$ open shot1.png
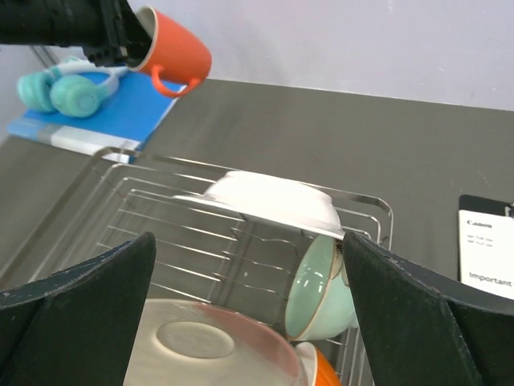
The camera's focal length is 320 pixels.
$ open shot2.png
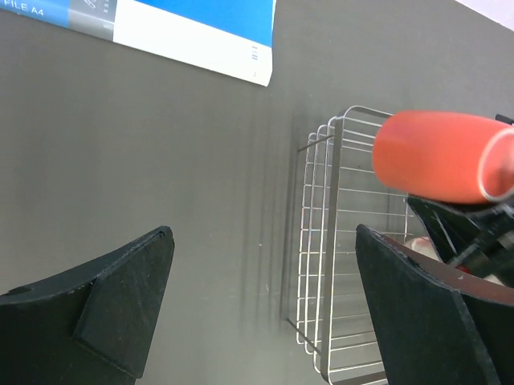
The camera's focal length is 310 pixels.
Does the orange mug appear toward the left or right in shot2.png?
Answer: right
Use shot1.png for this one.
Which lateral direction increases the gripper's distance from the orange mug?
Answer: right
